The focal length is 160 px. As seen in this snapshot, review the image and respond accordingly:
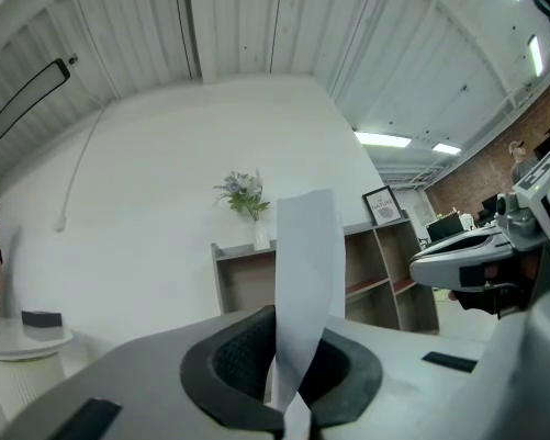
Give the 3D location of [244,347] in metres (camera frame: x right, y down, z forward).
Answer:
(-0.016, 0.065, 0.071)

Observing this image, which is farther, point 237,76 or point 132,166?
point 237,76

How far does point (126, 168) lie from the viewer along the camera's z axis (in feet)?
2.550

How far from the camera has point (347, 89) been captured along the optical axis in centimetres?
175.8

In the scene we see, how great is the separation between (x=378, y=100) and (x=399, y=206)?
7.328ft

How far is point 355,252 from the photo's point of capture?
0.756 metres

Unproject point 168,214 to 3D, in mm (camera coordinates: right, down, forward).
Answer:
(-508, -30, 715)

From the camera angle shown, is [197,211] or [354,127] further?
[354,127]

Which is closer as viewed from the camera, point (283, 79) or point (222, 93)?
point (222, 93)

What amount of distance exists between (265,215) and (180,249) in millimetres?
412

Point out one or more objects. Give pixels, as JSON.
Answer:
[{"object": "sheet", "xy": [306, 275]}]

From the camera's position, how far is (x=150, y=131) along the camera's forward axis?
903 millimetres

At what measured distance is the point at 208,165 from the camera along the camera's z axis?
84.6 centimetres

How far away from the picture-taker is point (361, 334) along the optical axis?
0.215 feet

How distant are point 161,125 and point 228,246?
98.4 centimetres

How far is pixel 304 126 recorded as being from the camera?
1073mm

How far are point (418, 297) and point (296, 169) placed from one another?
0.964 metres

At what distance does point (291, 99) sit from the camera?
120.7cm
